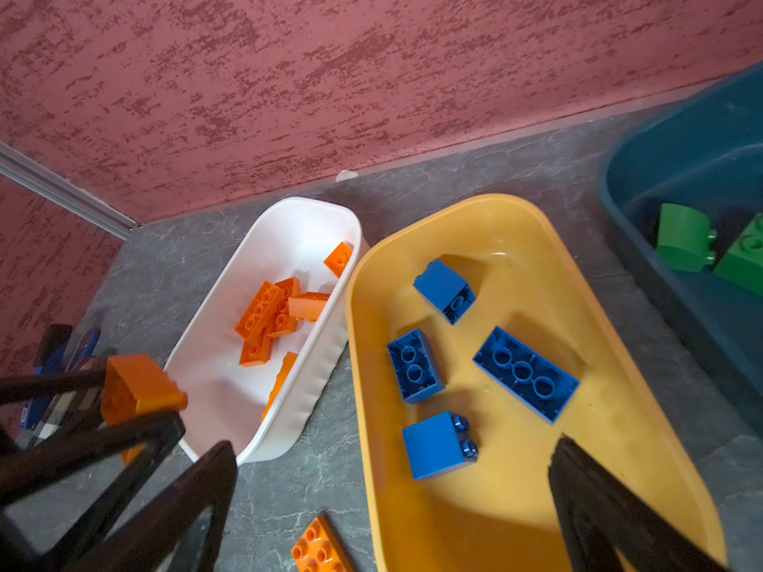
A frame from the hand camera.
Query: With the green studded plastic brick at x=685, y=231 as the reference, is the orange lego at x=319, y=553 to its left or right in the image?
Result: left
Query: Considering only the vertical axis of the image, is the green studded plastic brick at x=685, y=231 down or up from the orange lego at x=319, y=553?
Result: up
